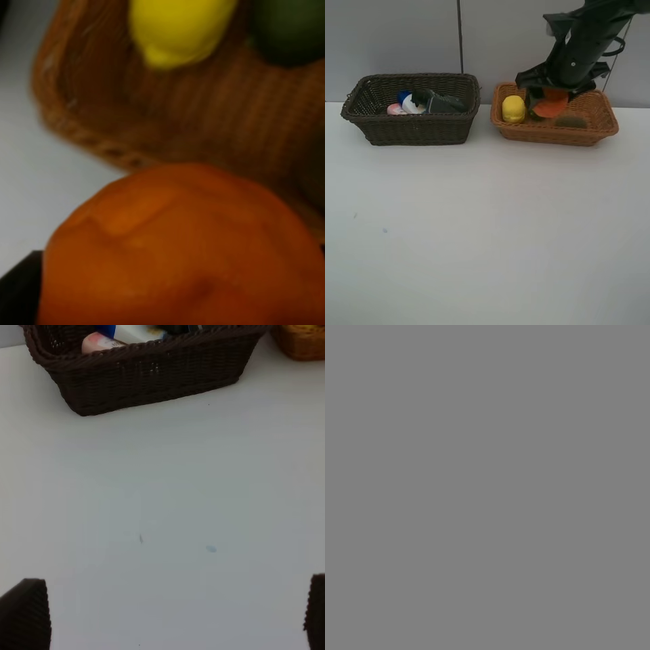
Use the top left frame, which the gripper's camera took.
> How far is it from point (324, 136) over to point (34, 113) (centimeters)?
Roughly 19.9 cm in a straight line.
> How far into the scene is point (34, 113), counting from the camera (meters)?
It's 0.286 m away.
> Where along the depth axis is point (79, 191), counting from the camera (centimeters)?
Roughly 28.4 cm.
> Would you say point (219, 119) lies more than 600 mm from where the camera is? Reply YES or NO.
NO
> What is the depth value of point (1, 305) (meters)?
It's roughly 0.098 m from the lens.
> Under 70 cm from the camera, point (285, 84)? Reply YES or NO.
YES
